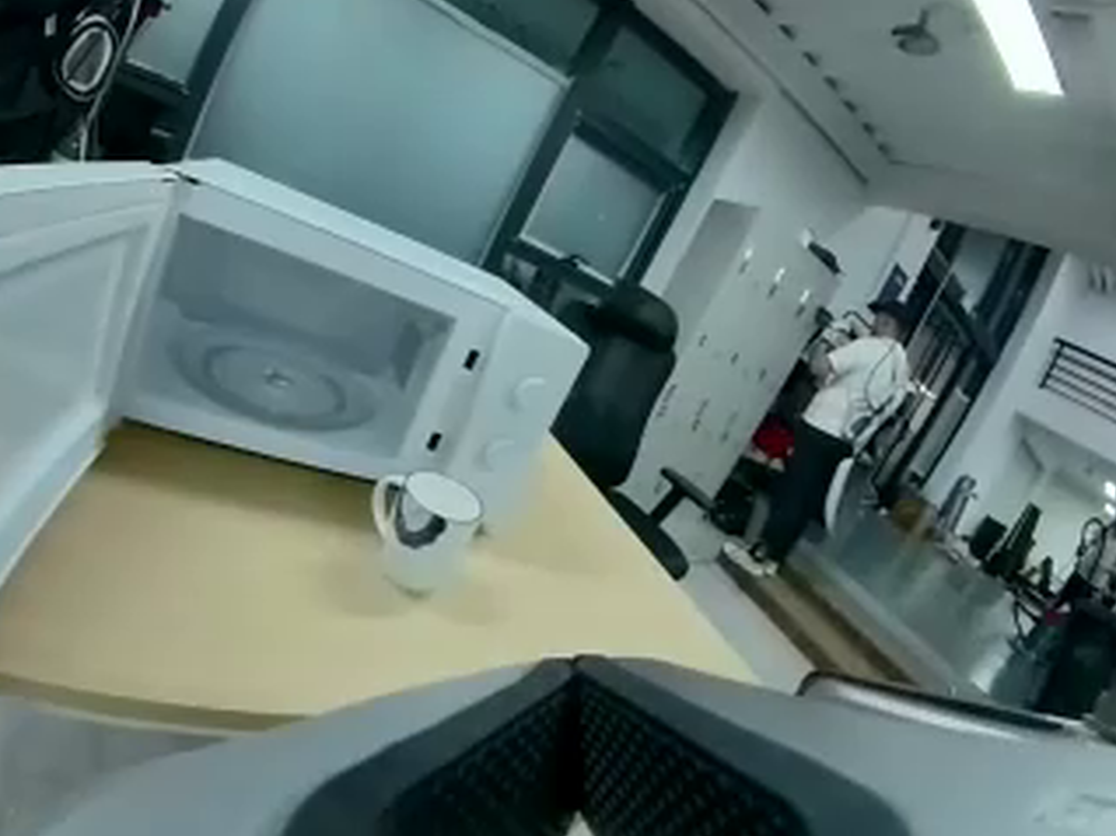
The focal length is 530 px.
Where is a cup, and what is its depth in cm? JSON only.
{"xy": [421, 512], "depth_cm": 43.8}
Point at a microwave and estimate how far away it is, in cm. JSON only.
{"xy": [274, 327], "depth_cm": 71.6}
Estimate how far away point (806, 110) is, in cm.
281.6
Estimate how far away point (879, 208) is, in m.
3.457
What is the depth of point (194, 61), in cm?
189.3
